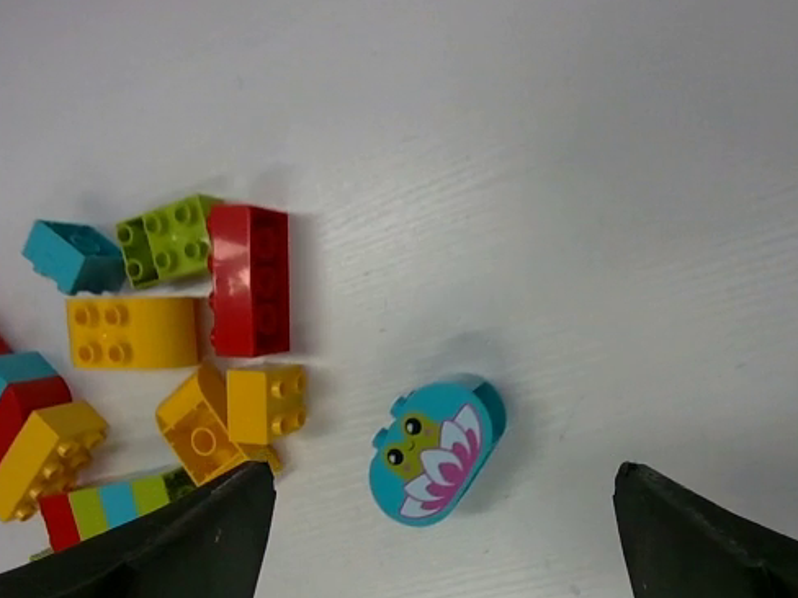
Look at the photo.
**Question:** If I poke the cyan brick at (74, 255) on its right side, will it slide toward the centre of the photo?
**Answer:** no

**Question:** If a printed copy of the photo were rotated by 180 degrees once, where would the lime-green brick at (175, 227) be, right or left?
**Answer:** right

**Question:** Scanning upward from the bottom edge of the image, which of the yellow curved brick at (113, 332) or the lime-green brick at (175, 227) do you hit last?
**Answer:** the lime-green brick

